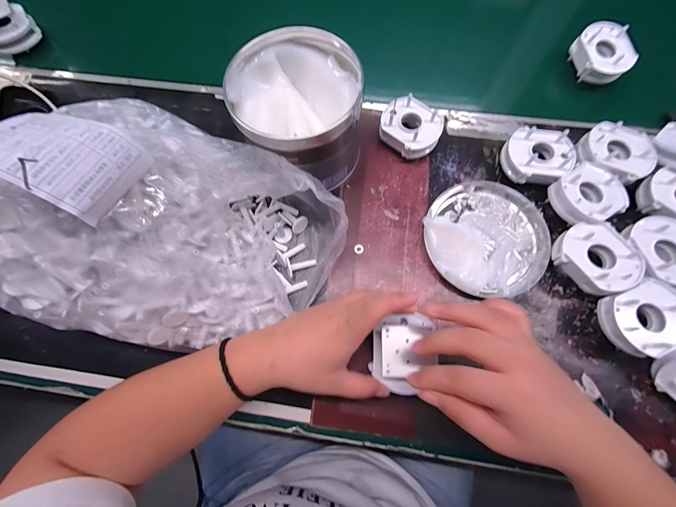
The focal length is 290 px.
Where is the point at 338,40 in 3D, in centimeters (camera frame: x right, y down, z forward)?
(0.0, -20.1, 27.1)

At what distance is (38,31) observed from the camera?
40.8 cm

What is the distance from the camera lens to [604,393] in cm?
27.2

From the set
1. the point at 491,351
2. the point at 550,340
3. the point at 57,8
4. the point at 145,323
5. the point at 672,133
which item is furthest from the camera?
the point at 57,8

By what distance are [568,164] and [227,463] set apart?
57.3 cm

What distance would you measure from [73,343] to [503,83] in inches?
42.48

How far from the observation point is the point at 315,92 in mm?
316

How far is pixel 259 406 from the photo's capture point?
0.912 feet

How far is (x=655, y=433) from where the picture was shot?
0.264 m

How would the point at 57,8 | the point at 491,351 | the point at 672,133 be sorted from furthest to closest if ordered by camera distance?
the point at 57,8 → the point at 672,133 → the point at 491,351

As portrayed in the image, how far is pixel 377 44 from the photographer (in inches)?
27.92

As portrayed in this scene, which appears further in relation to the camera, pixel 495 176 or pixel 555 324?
pixel 495 176

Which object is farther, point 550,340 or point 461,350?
point 550,340

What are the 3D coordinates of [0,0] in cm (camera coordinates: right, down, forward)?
(-45.0, -33.8, 38.4)

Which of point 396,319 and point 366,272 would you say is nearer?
point 396,319

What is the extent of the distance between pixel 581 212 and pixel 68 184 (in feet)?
1.433

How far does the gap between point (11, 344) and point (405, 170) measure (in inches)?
18.25

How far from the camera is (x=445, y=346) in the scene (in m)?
0.196

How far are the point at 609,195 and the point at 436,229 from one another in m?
0.183

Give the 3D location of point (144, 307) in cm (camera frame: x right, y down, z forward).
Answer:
(-16.8, 4.7, 25.0)

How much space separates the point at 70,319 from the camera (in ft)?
0.796

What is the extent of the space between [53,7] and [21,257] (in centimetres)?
45.1

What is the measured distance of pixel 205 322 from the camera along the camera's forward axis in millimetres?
276
